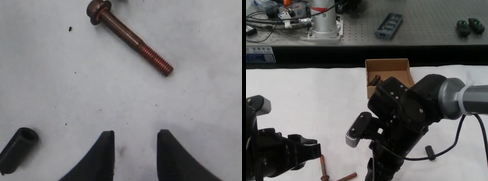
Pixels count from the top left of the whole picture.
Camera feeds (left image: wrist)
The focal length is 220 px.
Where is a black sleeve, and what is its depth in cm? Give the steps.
Pixel: (16, 150)
Opposite edges: (6, 144), (25, 157)
Apparent span = sqrt((25 - 6)^2 + (157 - 144)^2) = 23 px
Actual span ≈ 1.8 cm
Distance from the camera = focal length * actual span / apparent span = 220 * 1.8 / 23 = 17.2 cm
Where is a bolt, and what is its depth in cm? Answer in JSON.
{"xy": [129, 37], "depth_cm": 15.5}
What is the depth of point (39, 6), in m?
0.181
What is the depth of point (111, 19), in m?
0.156
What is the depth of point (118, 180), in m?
0.169
